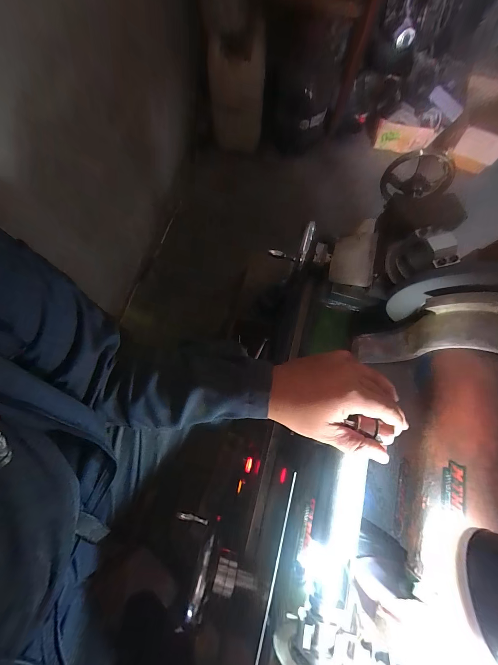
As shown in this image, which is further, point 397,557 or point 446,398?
point 397,557

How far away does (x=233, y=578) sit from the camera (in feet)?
1.288

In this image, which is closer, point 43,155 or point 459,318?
point 459,318

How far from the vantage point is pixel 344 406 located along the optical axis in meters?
0.251

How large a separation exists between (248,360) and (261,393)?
5.2 centimetres

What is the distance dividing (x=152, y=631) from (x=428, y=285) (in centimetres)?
84.8

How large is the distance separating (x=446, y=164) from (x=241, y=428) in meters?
0.817

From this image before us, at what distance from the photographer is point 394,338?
438mm

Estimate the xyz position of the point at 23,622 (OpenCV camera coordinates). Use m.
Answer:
(-0.209, 0.269, 0.243)

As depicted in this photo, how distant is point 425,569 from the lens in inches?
10.68

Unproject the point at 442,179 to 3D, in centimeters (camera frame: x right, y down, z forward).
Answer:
(39.8, -31.5, 54.0)

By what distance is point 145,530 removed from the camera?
0.719 m

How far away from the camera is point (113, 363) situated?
0.319 m

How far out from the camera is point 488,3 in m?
1.517

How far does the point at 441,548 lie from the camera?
0.883ft

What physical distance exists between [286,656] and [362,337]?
42.7 cm

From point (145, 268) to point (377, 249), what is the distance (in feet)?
3.259

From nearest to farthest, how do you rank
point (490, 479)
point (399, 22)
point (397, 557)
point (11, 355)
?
point (11, 355)
point (490, 479)
point (397, 557)
point (399, 22)

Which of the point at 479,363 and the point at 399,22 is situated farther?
the point at 399,22

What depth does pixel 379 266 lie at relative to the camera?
473mm

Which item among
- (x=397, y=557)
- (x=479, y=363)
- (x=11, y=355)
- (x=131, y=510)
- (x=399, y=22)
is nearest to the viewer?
(x=11, y=355)

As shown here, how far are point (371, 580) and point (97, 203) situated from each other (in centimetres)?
131.1

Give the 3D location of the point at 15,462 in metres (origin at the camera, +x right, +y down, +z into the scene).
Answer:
(-0.204, 0.113, 0.228)
